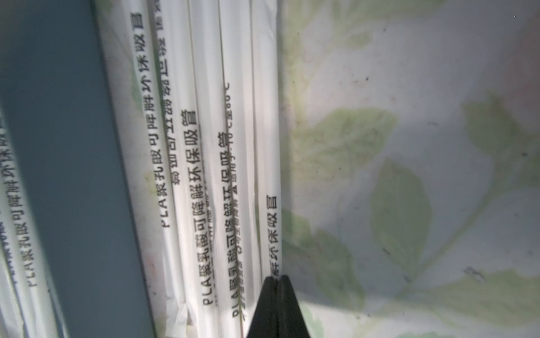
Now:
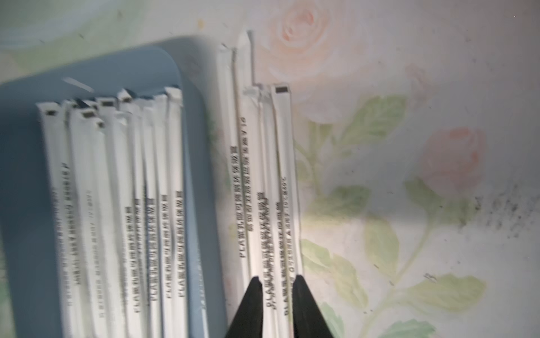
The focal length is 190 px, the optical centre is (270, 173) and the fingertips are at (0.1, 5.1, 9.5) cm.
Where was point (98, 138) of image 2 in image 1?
out of view
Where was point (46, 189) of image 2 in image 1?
out of view
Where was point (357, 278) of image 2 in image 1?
[353, 268]
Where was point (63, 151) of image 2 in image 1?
out of view
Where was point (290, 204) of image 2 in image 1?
[240, 137]
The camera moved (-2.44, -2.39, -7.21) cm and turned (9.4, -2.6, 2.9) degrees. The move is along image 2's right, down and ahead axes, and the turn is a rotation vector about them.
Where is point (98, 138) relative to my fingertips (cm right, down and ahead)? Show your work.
Same point in image 1: out of view, so can't triangulate
Depth ≈ 18.2 cm
Right of the camera ≈ -16.6 cm
Down from the camera ≈ -3.2 cm
From the fingertips = (right, down, depth) − fingertips = (-16.6, -3.2, 18.2) − (0.1, 5.1, 9.5) = (-16.7, -8.3, 8.7) cm
Between the fingers? no
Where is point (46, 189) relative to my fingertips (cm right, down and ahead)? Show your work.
Same point in image 1: out of view, so can't triangulate
Depth ≈ 18.9 cm
Right of the camera = (x − centre x) × depth ÷ focal length = (46 − 270) × 18.9 ÷ 190 = -22.3 cm
Down from the camera = (y − centre y) × depth ÷ focal length = (189 − 173) × 18.9 ÷ 190 = 1.6 cm
From the fingertips = (right, down, depth) − fingertips = (-22.3, 1.6, 18.9) − (0.1, 5.1, 9.5) = (-22.4, -3.5, 9.4) cm
Between the fingers? no
